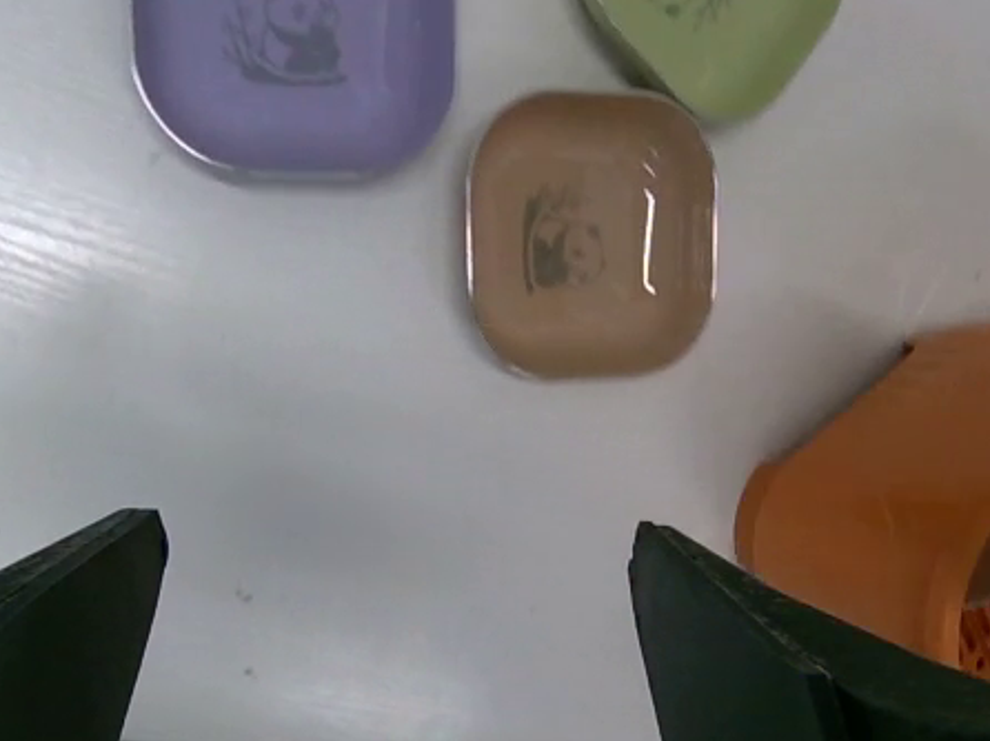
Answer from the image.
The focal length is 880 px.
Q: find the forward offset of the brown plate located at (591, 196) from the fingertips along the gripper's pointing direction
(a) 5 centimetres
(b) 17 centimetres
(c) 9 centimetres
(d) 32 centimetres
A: d
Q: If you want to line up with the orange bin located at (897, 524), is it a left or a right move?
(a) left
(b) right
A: b
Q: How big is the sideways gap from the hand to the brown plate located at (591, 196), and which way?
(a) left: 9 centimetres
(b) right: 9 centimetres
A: b
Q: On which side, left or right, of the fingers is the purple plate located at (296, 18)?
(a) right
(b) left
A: b
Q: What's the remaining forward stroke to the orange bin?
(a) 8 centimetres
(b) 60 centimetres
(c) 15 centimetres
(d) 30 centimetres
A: c
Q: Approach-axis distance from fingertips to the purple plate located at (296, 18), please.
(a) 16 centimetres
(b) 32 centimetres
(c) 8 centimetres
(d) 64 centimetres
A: b
